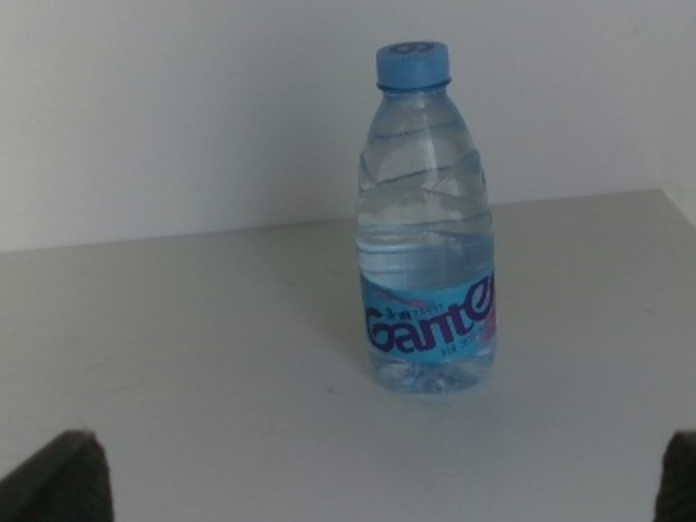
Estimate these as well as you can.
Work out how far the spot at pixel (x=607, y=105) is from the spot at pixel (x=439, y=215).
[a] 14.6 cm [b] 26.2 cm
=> b
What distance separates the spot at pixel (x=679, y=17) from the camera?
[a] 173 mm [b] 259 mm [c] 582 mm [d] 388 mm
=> c
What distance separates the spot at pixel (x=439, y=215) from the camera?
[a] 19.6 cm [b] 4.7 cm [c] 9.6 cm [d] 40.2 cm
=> d
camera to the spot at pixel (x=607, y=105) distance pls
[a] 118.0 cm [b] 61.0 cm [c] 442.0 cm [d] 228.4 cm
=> b
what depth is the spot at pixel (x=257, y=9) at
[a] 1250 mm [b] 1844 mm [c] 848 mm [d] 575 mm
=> d
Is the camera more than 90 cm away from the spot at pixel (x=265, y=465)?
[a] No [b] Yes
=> a
